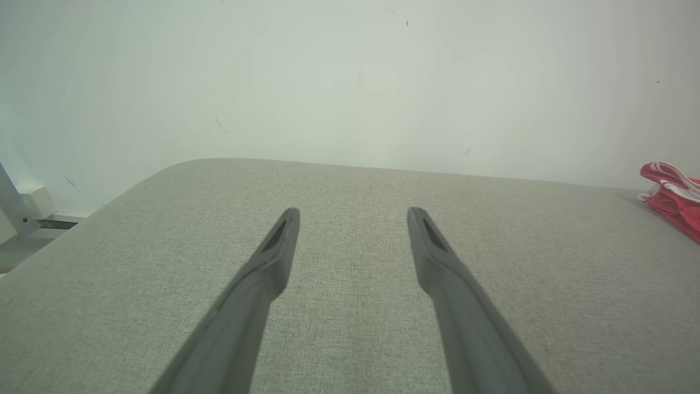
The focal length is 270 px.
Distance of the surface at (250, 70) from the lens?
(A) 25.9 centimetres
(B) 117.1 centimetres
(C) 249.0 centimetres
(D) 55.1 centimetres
D
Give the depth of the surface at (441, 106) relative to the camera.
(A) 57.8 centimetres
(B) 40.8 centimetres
A
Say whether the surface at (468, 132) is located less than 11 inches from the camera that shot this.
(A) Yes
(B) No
B
